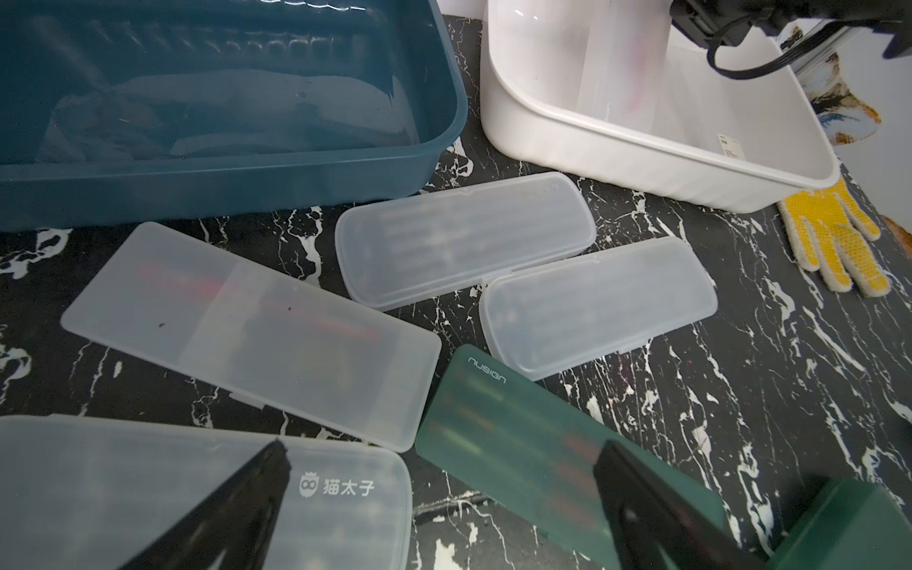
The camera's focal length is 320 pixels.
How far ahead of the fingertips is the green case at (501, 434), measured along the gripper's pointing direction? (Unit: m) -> About 0.071 m along the axis.
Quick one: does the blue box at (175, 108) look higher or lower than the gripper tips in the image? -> The blue box at (175, 108) is higher in the image.
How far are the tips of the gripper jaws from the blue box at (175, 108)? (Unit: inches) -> It measures 12.2 in.
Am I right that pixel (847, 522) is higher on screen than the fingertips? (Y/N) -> N.
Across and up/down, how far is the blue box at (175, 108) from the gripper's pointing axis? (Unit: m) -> Aligning the claw with the blue box at (175, 108) in the tool frame takes 0.208 m to the left and 0.086 m up.
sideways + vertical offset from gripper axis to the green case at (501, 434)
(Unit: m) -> You'd move 0.034 m to the right and 0.080 m down.
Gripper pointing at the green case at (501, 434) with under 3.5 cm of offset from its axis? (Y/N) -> N
